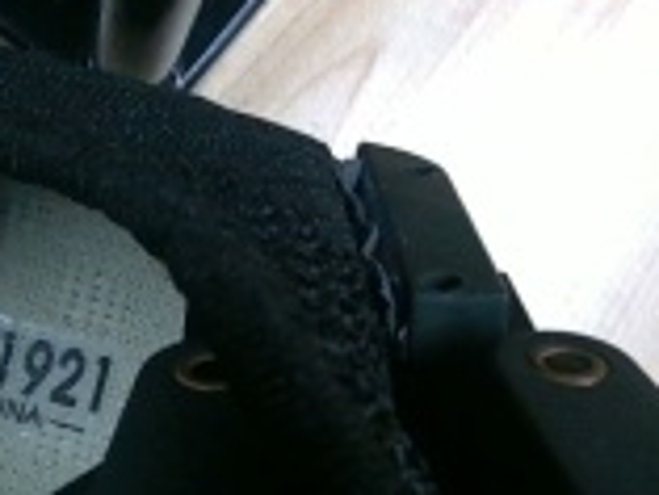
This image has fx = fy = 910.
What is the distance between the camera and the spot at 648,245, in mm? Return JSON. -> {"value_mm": 219}
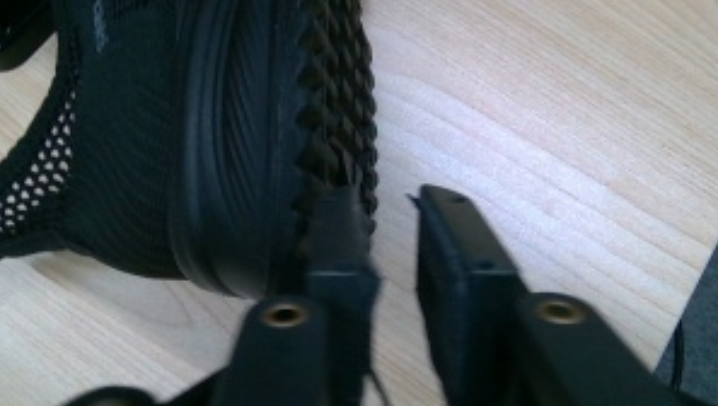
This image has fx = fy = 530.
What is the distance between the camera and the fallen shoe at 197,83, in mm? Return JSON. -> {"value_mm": 122}
